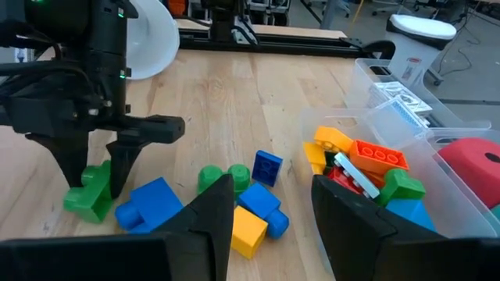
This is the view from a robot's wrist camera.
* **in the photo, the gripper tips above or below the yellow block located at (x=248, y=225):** above
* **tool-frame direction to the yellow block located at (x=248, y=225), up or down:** down
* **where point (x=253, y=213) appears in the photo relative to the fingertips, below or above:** below
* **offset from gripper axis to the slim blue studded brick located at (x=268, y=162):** 0.3 inches right and 3.0 inches down
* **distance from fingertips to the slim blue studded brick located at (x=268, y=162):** 7.8 inches
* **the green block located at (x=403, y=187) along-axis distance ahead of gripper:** 5.4 inches
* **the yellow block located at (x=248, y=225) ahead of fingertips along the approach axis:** 4.4 inches
